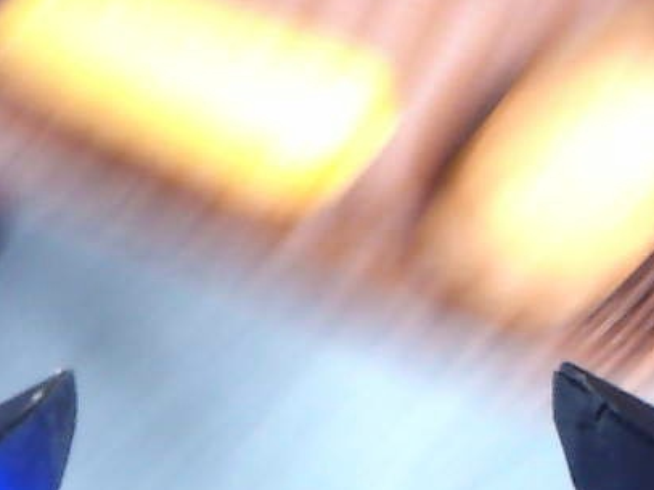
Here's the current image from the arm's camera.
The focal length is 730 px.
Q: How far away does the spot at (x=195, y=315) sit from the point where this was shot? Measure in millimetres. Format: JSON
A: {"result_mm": 368}
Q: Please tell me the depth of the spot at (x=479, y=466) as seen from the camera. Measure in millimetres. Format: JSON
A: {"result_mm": 344}
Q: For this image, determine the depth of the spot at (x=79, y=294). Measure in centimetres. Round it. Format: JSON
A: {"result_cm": 37}
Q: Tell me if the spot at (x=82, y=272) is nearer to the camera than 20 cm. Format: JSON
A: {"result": false}
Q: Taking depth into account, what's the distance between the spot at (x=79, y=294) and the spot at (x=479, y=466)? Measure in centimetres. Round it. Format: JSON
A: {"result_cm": 21}
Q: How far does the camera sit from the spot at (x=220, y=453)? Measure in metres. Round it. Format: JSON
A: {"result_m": 0.35}
